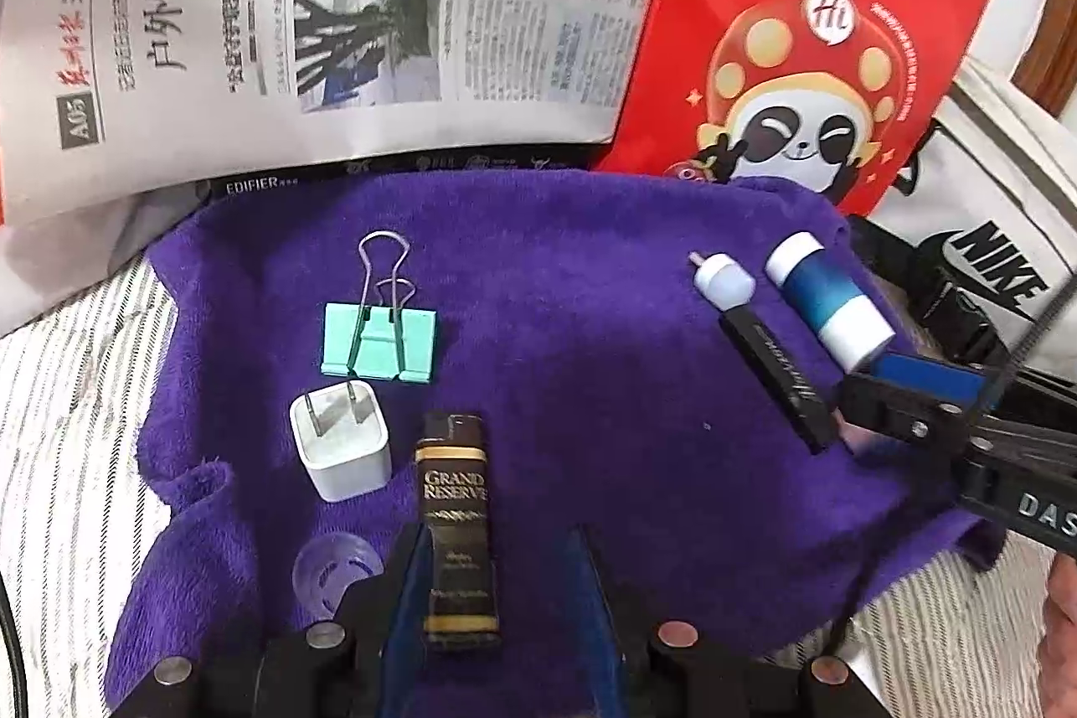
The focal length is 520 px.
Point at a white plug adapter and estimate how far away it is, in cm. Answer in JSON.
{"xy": [339, 443], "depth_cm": 14.6}
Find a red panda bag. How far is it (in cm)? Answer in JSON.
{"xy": [811, 34], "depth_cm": 17.7}
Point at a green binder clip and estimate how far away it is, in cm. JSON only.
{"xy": [379, 348], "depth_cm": 18.6}
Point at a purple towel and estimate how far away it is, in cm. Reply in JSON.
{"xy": [593, 361], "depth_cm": 20.9}
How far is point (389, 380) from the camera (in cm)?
19.0
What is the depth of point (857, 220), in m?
0.283
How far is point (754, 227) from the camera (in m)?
0.252
